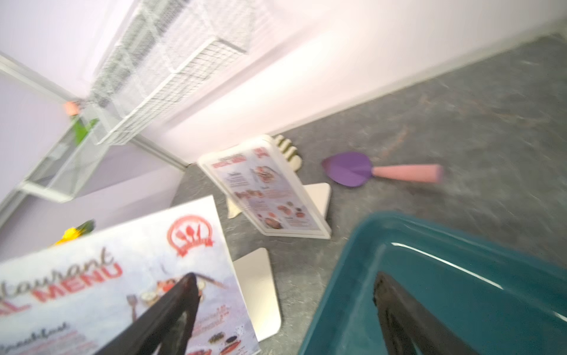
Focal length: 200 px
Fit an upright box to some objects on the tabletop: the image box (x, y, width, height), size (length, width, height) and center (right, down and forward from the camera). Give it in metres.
purple spatula: [322, 152, 121, 35]; [0.202, 0.068, 0.034]; [0.160, -0.021, 0.359] m

